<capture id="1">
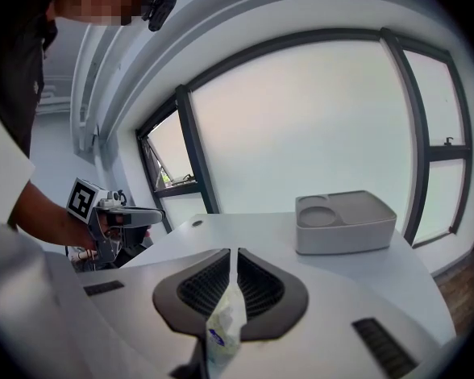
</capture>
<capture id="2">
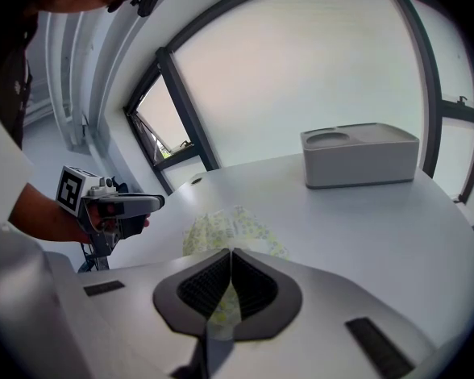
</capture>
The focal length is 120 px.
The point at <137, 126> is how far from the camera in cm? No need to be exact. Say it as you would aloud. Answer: One hundred fourteen centimetres.
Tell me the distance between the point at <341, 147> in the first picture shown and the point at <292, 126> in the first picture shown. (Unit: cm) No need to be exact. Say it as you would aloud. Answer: Thirty-four centimetres.
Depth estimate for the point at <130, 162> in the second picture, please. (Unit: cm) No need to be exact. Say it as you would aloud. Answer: One hundred fourteen centimetres.
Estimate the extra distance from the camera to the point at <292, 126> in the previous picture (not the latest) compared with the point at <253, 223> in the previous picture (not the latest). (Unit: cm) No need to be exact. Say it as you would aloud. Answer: Twenty-one centimetres.
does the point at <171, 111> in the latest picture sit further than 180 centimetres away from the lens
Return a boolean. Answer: False
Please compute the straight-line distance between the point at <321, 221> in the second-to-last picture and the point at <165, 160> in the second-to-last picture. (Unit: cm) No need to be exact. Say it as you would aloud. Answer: One hundred seventy centimetres.
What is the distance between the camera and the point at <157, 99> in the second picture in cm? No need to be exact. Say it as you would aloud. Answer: Ninety centimetres.
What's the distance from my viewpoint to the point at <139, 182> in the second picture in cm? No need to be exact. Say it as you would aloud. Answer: One hundred twenty-four centimetres.
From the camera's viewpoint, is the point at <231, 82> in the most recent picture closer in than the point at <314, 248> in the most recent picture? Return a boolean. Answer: False
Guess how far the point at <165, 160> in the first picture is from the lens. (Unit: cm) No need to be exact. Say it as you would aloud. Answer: One hundred forty-three centimetres.
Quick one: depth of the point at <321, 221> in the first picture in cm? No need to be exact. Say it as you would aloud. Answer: Twenty-five centimetres.
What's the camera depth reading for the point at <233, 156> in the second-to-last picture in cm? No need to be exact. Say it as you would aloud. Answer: Ninety-one centimetres.
